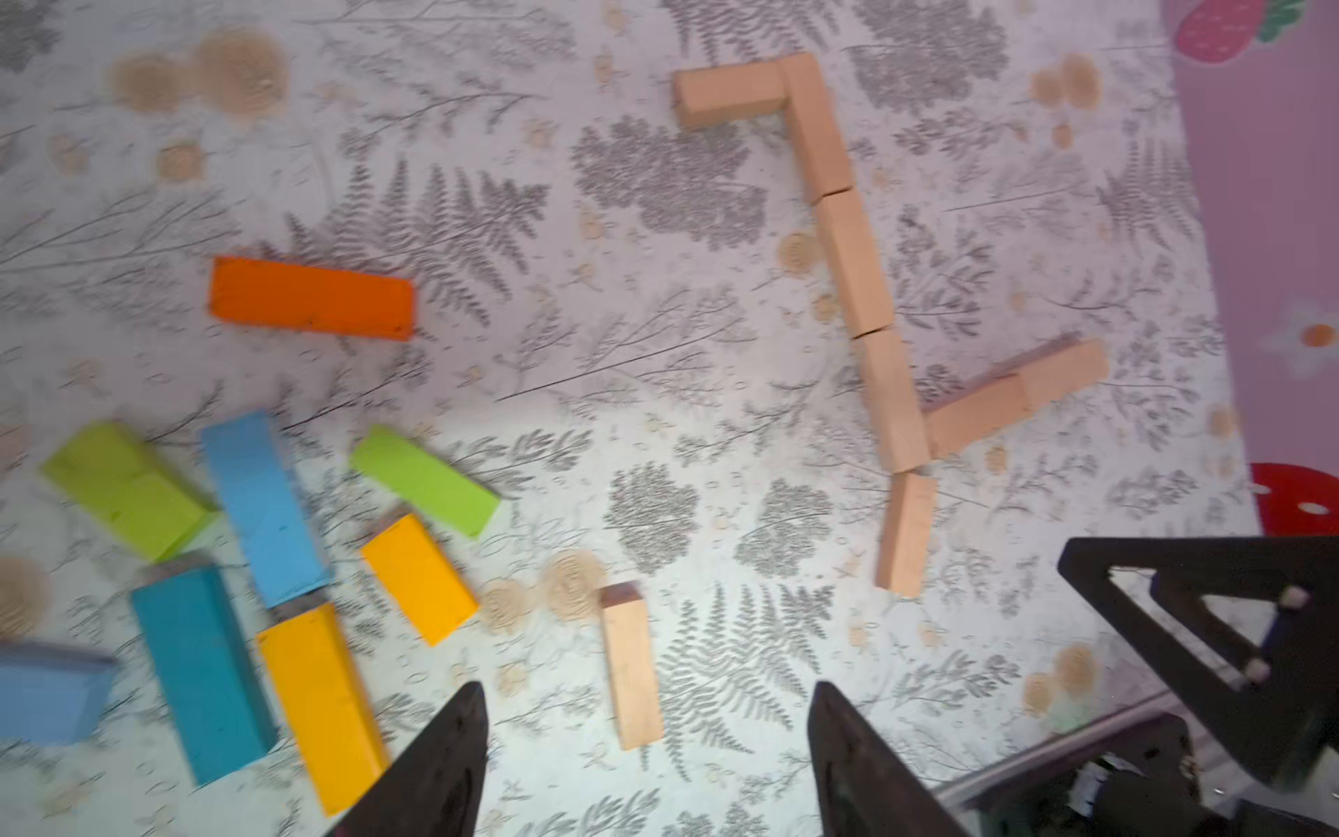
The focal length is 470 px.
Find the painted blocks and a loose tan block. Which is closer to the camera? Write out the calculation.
Painted blocks: at (261, 523), depth ≈ 22.5 cm
Loose tan block: at (632, 668), depth ≈ 26.2 cm
Depths: 22.5 < 26.2
Closer to the camera: painted blocks
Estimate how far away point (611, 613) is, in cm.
26.1
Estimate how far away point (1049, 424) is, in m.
0.359
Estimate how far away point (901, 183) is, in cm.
34.0
